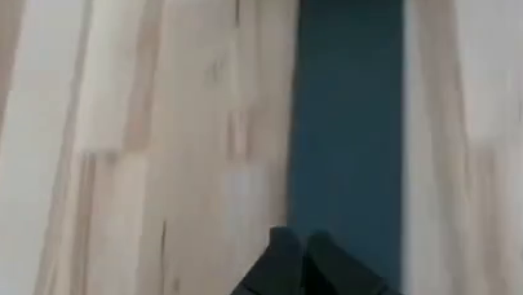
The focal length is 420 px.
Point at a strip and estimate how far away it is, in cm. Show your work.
Location: (350, 100)
Opposite edges: (294, 116), (401, 117)
Span in pixels = √((401 − 294)² + (117 − 116)²) = 107 px
Physical span ≈ 5.9 cm
Depth = focal length × physical span ÷ span in pixels = 420 × 5.9 ÷ 107 = 23.2 cm
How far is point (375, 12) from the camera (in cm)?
24.7
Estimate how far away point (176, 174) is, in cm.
23.0
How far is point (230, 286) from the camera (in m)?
0.21
